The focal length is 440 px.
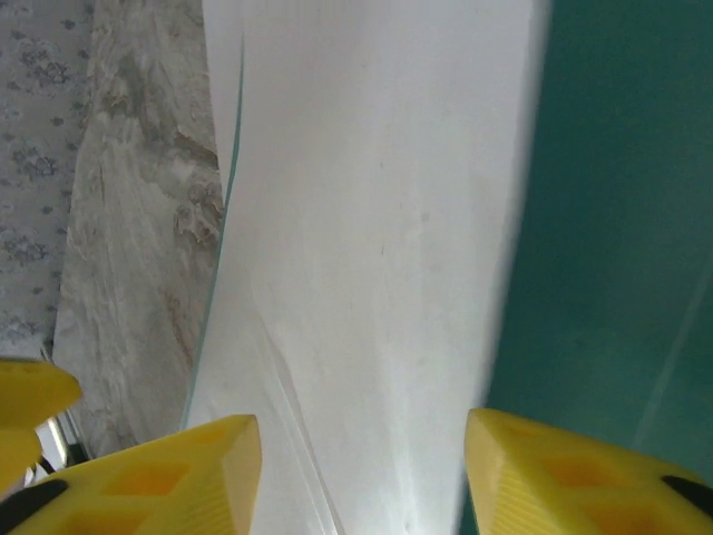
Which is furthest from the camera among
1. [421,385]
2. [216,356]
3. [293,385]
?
[216,356]

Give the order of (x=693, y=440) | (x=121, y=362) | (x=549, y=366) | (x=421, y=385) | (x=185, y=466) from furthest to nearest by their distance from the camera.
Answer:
1. (x=121, y=362)
2. (x=421, y=385)
3. (x=549, y=366)
4. (x=693, y=440)
5. (x=185, y=466)

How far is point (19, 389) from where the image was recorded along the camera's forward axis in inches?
9.63

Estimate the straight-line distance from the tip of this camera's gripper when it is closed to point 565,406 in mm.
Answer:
67

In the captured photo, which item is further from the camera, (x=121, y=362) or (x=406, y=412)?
(x=121, y=362)

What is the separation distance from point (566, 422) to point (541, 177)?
2.87 inches

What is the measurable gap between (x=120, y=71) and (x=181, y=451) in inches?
17.66

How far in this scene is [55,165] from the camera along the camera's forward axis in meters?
0.557

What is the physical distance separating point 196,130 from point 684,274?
28.7 cm

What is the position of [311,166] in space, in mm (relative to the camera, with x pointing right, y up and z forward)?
(-22, 49, 209)

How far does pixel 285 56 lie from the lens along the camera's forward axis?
22.6cm

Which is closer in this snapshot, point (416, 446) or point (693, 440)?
point (693, 440)

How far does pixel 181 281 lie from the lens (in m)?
0.308

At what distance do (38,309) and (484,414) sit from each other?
0.700 metres

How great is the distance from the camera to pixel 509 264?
13.9 centimetres

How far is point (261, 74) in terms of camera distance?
9.51 inches

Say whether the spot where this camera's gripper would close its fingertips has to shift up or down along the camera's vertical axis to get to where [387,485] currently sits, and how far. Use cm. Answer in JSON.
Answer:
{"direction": "down", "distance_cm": 5.0}

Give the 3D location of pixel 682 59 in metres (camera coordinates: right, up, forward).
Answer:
(0.082, 0.053, 0.109)

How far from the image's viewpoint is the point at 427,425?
0.519ft

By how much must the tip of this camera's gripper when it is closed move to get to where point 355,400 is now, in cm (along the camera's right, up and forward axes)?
(-0.2, -2.0, 9.0)

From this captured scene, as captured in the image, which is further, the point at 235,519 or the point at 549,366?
the point at 549,366

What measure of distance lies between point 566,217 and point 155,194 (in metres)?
0.314

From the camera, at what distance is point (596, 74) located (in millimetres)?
122

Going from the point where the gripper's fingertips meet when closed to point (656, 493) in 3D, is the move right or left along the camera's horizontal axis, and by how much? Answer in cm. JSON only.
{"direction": "right", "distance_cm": 4.0}

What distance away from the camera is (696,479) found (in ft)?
0.205

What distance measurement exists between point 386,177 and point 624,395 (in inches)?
4.34

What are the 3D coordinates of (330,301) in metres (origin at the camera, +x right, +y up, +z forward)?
(-0.012, -0.015, 0.196)
